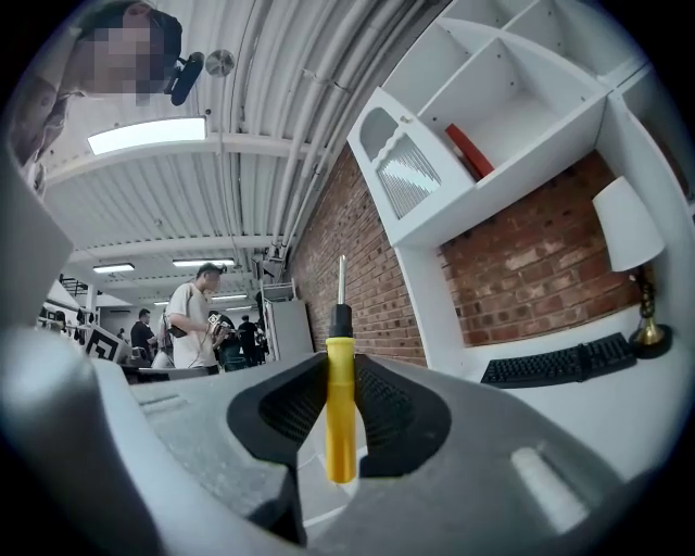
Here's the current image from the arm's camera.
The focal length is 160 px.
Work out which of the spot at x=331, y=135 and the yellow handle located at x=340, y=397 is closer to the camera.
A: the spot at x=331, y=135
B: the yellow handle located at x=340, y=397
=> B: the yellow handle located at x=340, y=397
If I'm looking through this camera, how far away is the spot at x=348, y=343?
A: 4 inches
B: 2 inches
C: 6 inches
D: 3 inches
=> A: 4 inches
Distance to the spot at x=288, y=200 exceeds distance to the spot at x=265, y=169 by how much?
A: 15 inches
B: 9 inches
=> A: 15 inches
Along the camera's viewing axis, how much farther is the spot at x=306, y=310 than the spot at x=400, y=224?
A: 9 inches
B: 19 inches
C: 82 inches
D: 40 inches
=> C: 82 inches
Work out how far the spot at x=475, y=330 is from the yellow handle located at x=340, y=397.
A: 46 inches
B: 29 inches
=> B: 29 inches
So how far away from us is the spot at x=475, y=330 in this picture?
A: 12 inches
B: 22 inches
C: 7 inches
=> B: 22 inches
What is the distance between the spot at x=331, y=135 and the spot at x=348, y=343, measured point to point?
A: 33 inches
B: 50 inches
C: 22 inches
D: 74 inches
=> D: 74 inches
